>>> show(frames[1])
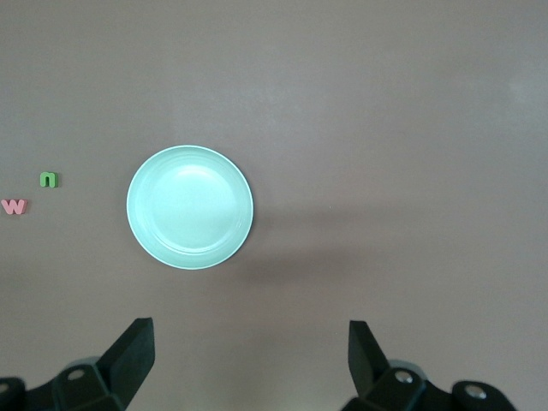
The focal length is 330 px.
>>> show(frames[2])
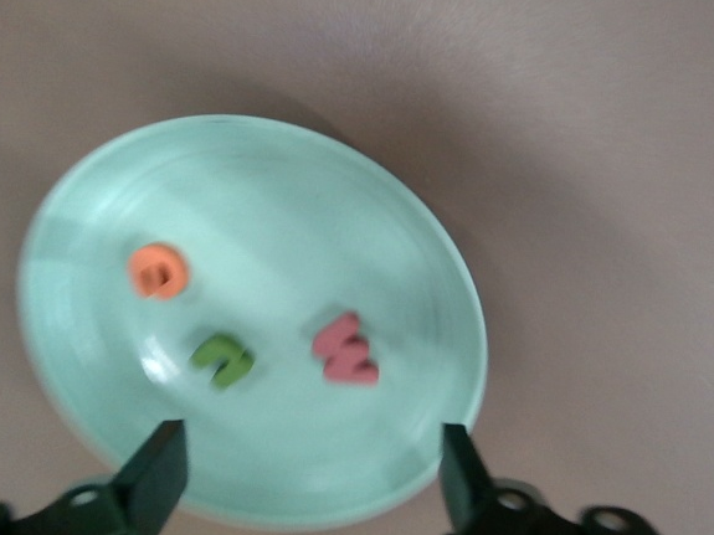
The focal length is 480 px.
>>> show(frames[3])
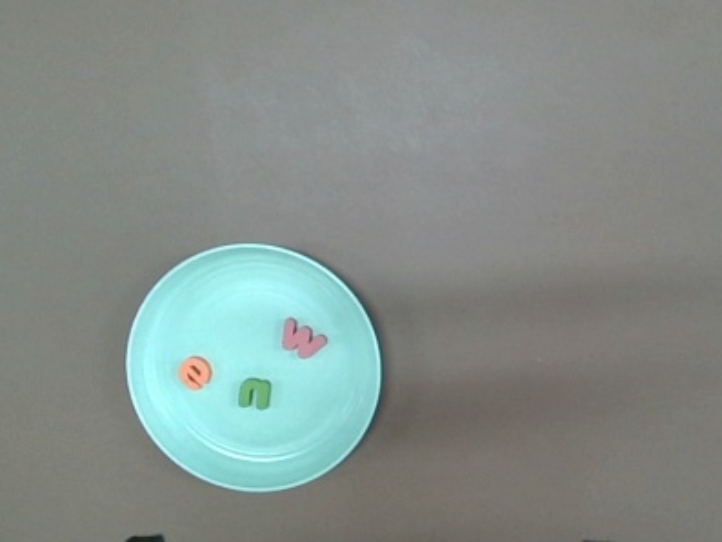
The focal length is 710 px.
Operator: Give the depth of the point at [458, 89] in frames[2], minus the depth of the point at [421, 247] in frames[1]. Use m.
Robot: -0.386
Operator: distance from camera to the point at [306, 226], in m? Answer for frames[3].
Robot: 0.565
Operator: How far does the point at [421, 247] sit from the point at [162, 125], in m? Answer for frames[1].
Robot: 0.475
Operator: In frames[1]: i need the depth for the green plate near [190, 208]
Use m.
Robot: 0.544
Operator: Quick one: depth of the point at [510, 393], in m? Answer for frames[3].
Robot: 0.562
